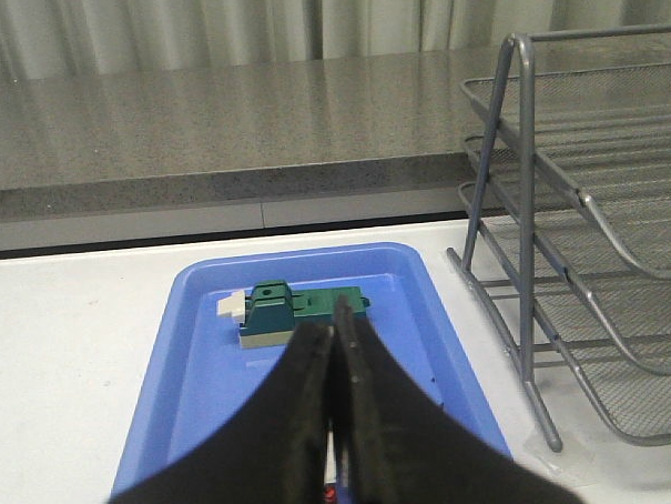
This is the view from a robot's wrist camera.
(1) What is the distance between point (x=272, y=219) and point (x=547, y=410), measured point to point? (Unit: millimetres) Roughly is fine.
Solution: 394 mm.
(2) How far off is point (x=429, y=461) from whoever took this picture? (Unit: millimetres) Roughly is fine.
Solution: 69 mm.
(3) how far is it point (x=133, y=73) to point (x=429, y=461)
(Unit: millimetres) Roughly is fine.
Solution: 1241 mm.
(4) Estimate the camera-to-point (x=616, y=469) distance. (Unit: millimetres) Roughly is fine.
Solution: 389 mm.
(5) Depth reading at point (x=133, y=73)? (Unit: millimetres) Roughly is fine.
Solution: 1154 mm.
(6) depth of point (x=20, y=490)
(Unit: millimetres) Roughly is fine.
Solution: 402 mm.
